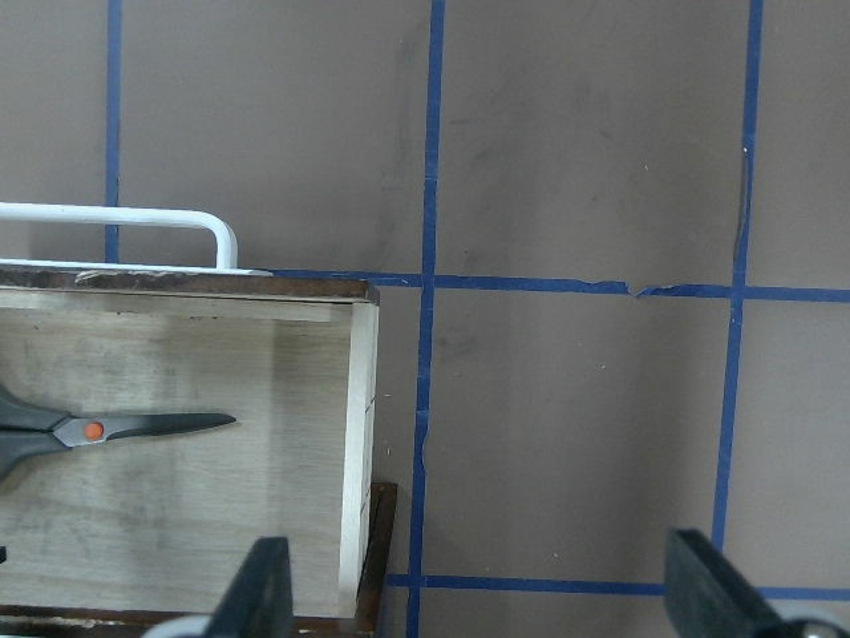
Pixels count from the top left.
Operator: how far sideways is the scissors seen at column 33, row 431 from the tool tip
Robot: Left: 23.2 centimeters
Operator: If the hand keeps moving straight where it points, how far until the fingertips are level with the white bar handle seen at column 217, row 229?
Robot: 16.5 centimeters
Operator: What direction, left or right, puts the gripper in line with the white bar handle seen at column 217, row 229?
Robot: Left
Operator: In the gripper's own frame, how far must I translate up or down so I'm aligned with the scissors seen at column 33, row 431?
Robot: Down: 2.0 centimeters
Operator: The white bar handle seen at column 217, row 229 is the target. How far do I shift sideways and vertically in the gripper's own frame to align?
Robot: Left: 12.1 centimeters; up: 9.0 centimeters
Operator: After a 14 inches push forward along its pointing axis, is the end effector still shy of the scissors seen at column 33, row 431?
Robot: No
